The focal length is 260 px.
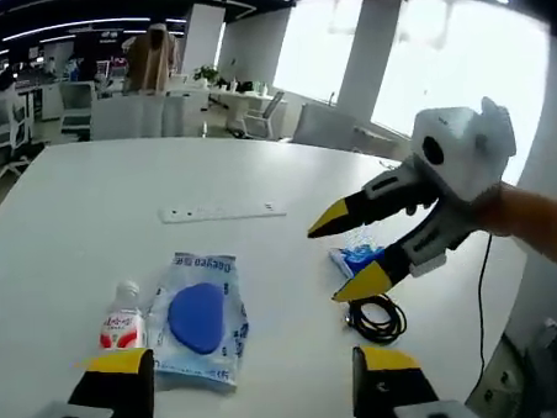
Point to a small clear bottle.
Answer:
[121, 319]

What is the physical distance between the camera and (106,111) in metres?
0.882

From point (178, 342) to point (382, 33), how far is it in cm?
338.0

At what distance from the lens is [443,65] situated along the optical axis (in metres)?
1.901

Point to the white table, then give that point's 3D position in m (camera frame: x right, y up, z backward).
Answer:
(74, 227), at (-0.399, -0.026, -0.393)

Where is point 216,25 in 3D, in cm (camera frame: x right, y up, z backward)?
(-127.2, 425.7, -472.1)

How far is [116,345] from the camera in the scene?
19.7cm

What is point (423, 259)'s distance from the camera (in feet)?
0.567

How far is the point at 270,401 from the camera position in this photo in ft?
0.792

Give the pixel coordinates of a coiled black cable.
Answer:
[380,317]

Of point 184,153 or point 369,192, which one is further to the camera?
point 184,153

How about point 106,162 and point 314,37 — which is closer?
point 106,162

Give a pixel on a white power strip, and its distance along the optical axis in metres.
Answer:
(222, 211), 0.572 metres

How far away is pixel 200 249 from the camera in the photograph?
447 millimetres

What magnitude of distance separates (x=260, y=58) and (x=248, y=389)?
5.473 meters

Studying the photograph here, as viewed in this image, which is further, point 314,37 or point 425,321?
point 314,37

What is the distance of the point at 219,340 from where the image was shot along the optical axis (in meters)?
0.292

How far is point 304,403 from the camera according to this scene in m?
0.246

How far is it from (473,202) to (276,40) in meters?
5.112

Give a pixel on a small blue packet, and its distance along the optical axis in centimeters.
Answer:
(355, 260), 48.2 centimeters

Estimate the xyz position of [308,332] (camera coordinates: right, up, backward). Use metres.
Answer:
(0.047, -0.179, -0.348)

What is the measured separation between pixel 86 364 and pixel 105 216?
32.9 centimetres

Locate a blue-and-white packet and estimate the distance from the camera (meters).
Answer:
(201, 319), 0.308 meters
